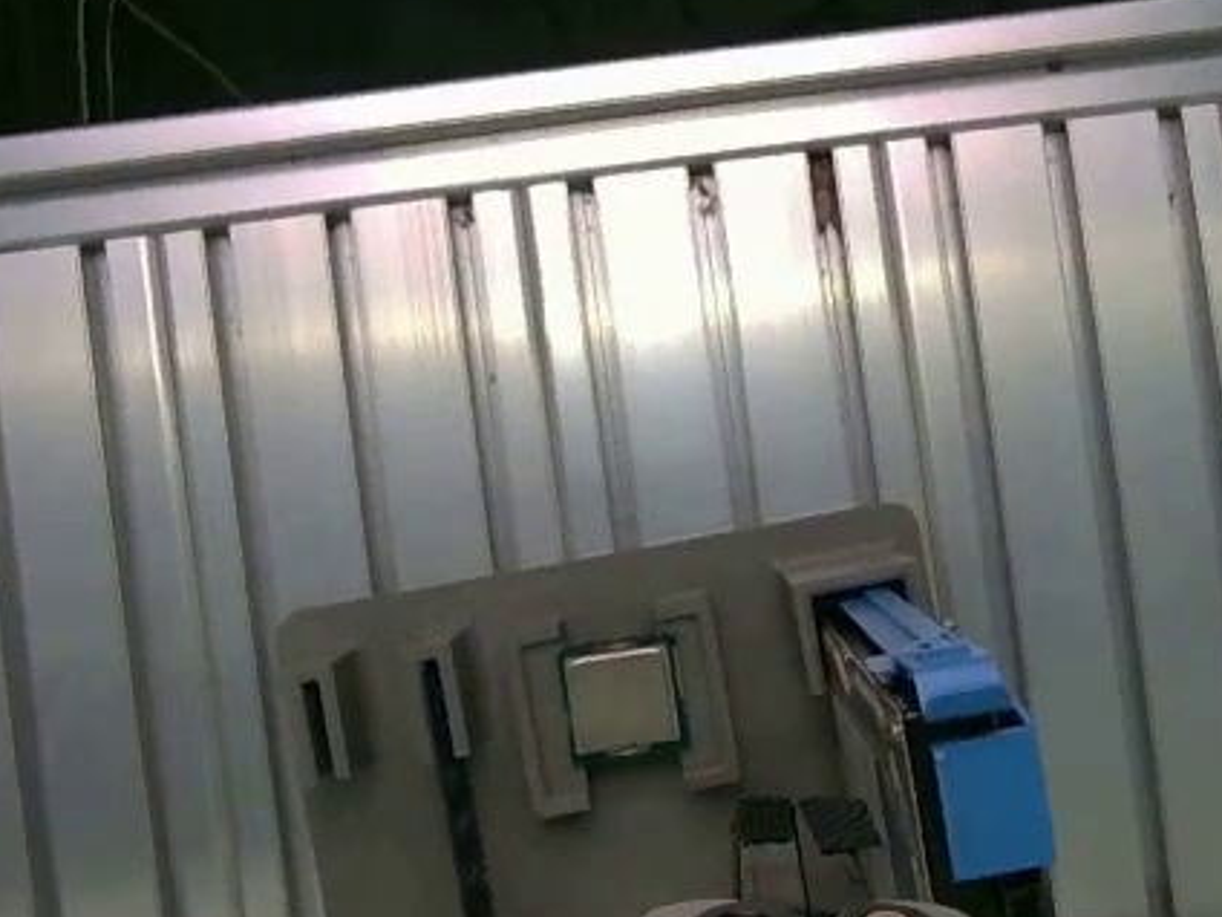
Which side of centre, left or right, is the only one the blue strip @ [917, 670] is present in?

Right

To help a person at the camera spot the small silver processor chip @ [621, 699], should I tell them it's left or right of the blue strip @ [917, 670]?

Left

Suppose a laser rangefinder on the camera measures both. Which reflection returns sooner, the blue strip @ [917, 670] or the small silver processor chip @ [621, 699]?

The blue strip

